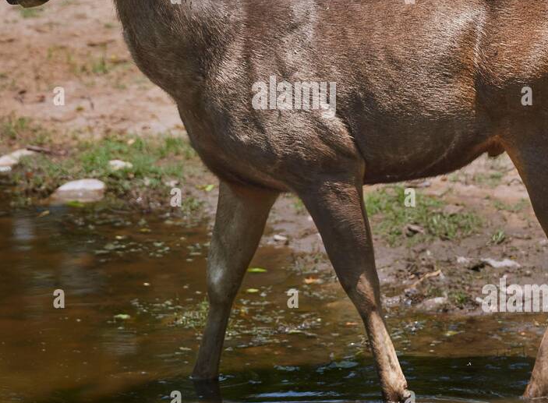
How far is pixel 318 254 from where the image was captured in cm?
898

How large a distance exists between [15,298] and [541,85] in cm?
351

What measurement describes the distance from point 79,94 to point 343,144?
17.2 feet

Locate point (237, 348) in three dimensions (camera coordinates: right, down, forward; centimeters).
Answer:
(-20, 78, 771)

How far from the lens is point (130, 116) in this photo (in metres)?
11.1

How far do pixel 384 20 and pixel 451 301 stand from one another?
2065 mm

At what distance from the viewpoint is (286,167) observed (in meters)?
6.59

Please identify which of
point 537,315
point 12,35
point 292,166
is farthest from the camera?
point 12,35

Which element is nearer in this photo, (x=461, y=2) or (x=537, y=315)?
(x=461, y=2)

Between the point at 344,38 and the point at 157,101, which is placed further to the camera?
the point at 157,101

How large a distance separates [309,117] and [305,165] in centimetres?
23

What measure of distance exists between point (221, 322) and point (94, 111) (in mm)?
4384

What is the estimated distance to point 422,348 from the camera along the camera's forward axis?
7582 mm

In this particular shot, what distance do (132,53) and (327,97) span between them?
0.94 metres

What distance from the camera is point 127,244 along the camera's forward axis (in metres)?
9.33

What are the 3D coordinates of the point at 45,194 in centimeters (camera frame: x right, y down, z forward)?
(-162, -5, 1018)

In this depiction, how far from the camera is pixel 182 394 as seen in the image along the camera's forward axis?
707 cm

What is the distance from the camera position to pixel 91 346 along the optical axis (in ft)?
25.4

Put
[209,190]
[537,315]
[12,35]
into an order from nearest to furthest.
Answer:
[537,315], [209,190], [12,35]

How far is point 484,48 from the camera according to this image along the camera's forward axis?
6.62m

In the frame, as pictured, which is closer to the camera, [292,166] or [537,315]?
[292,166]

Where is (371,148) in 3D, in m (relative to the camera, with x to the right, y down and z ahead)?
(0.46, -0.25, 6.76)

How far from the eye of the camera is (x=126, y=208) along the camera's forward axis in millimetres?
9943
